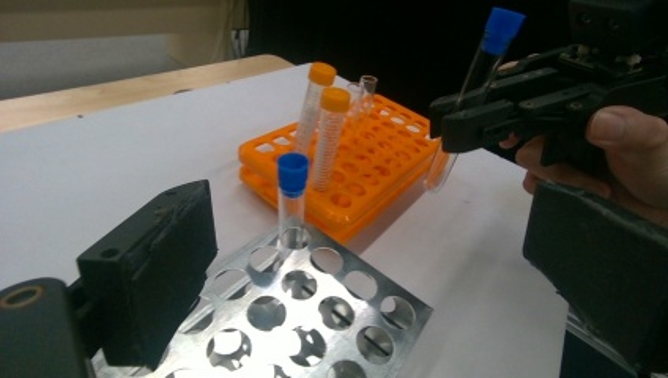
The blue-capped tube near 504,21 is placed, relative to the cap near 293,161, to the right in this shot.
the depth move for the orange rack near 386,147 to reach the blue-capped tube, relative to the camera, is closer
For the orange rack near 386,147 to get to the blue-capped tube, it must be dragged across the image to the right.
